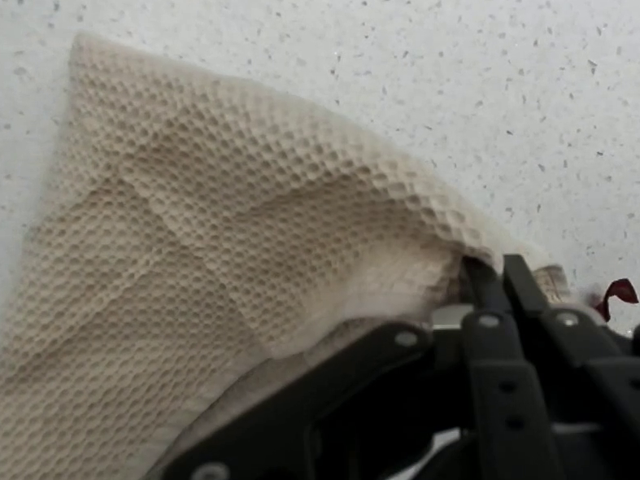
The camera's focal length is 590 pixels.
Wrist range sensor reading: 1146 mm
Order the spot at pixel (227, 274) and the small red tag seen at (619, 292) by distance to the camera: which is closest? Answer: the spot at pixel (227, 274)
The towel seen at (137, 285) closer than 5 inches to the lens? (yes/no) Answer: no
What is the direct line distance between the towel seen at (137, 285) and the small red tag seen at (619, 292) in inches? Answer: 8.6 inches
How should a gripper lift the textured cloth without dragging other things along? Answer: Pinch the cloth firmly by an edge and lift it slowly.
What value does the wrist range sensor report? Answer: The wrist range sensor reports 1146 mm.
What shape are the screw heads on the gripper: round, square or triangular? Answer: Round
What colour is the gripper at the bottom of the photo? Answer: The gripper is black.
